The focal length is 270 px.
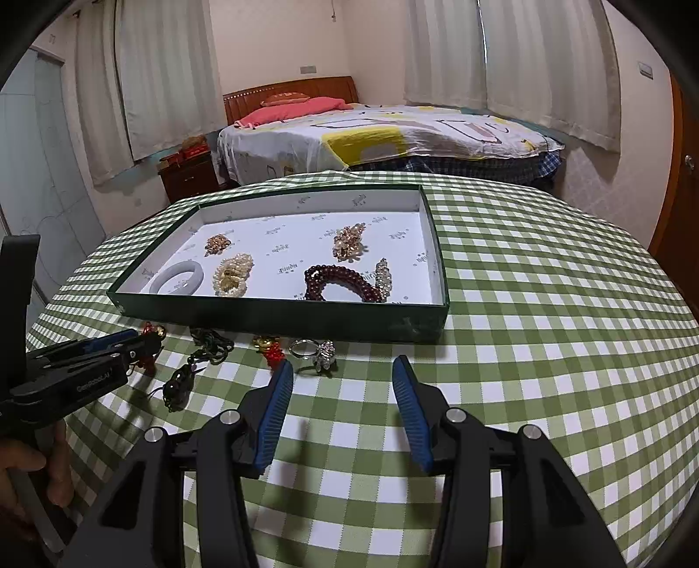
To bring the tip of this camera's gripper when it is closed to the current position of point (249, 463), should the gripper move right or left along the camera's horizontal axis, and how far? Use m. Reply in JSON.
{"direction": "left", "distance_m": 0.027}

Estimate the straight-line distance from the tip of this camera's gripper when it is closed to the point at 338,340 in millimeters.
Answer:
52

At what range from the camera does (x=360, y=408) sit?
143mm

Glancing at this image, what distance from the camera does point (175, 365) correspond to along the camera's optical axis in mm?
177

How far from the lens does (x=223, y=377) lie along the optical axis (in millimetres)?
167

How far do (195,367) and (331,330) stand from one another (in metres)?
0.107

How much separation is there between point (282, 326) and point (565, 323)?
223mm

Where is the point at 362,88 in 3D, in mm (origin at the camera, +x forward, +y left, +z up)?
(2134, -220, 2191)

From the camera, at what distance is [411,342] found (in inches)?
6.79

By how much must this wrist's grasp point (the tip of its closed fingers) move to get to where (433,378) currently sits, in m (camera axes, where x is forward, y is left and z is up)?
(0.022, -0.055, -0.011)

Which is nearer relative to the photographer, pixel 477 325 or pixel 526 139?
pixel 477 325

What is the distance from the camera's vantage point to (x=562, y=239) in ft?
0.826

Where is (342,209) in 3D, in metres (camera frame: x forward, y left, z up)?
(0.329, -0.002, 0.115)

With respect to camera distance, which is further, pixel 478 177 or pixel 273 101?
pixel 273 101

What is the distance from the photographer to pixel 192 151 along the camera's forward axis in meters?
1.678

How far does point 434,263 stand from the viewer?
19.7cm

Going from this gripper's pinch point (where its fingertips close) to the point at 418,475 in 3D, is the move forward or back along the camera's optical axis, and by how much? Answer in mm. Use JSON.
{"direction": "back", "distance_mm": 20}

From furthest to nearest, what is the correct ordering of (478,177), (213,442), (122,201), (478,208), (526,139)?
(122,201), (526,139), (478,177), (478,208), (213,442)

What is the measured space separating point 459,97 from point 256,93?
1.756 meters

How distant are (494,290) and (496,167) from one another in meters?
0.876

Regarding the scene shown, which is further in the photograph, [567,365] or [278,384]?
[567,365]

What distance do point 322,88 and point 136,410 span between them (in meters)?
2.948

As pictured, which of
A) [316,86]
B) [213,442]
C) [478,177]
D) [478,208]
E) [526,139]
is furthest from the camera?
[316,86]

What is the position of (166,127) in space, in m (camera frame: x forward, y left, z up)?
(1.571, 1.503, 1.479)

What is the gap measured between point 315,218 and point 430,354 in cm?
23.0

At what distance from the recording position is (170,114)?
152.4 centimetres

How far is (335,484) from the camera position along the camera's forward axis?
4.38 inches
